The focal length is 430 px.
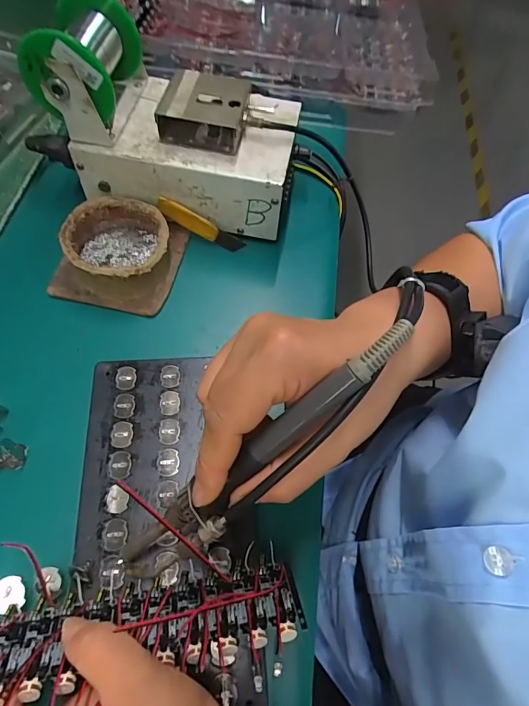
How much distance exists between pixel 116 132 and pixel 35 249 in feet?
0.411

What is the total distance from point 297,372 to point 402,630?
17.7 cm

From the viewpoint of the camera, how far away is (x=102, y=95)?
32.7 centimetres

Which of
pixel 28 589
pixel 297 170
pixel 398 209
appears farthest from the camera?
pixel 398 209

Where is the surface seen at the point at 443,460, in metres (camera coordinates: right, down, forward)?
(0.091, 0.054, 0.219)

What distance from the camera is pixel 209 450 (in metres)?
0.195

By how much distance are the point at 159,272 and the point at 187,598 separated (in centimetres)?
24.8

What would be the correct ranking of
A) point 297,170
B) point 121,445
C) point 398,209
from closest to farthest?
point 121,445, point 297,170, point 398,209

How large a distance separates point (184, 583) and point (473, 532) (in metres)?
0.161

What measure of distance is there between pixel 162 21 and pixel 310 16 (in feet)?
0.658

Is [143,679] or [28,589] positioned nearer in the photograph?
[143,679]

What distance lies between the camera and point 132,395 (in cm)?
31.0

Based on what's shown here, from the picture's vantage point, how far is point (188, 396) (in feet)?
1.020

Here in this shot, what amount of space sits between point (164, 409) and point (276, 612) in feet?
0.477

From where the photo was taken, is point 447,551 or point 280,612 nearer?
point 447,551

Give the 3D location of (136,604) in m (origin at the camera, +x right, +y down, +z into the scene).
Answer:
(-0.072, 0.140, 0.242)

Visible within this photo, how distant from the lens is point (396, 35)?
21.90 inches

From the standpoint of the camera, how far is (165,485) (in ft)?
0.922

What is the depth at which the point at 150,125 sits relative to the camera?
362 millimetres

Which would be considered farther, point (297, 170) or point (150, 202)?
point (297, 170)

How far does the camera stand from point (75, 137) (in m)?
0.346

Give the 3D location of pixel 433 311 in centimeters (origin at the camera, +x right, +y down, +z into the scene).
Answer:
(10.7, -2.6, 27.2)

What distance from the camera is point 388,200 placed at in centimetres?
59.3
